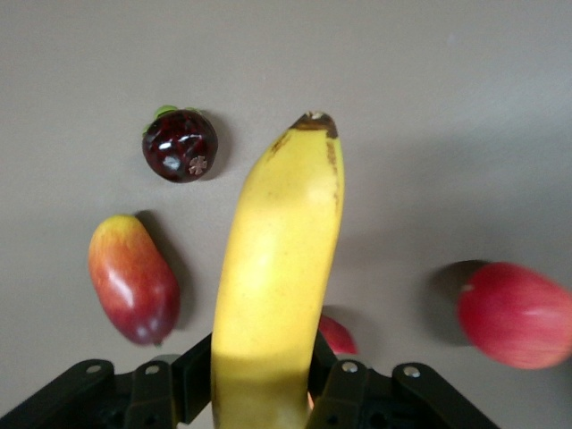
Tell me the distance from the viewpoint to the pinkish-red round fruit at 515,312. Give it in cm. around 24.0 cm
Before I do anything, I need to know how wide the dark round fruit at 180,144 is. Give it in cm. around 5.9 cm
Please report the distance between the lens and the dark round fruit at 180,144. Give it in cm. around 27.1 cm
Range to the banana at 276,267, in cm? around 10.6 cm
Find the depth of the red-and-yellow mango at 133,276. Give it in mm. around 292 mm
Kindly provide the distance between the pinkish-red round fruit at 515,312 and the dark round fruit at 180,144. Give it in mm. around 275 mm
